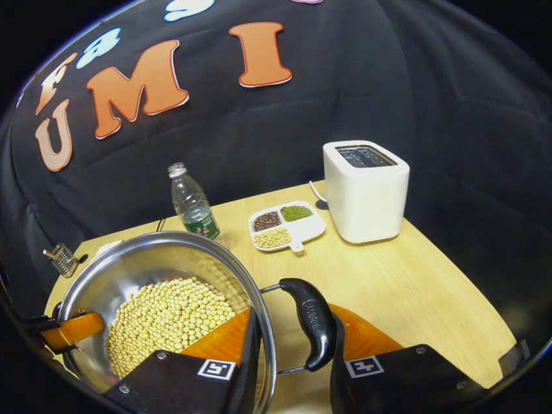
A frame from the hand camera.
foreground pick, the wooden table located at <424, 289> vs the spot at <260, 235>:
the wooden table located at <424, 289>
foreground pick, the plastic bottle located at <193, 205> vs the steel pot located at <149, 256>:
the steel pot
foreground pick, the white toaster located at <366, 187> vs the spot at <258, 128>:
the white toaster located at <366, 187>
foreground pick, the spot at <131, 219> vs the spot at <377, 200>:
the spot at <377, 200>
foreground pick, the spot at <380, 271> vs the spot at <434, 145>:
the spot at <380, 271>
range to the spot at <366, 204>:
30.8 centimetres
